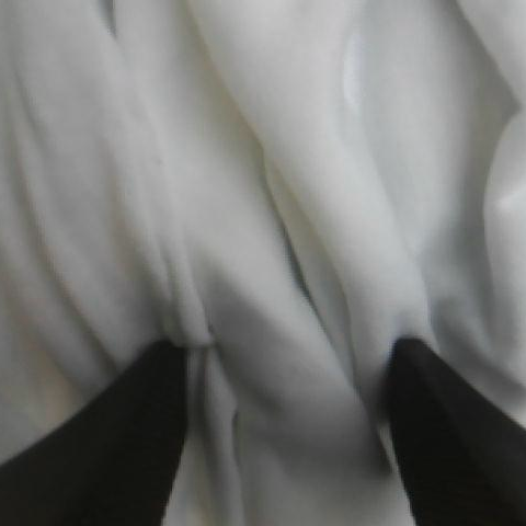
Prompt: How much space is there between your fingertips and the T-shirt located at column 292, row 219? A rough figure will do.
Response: I estimate 4 centimeters.

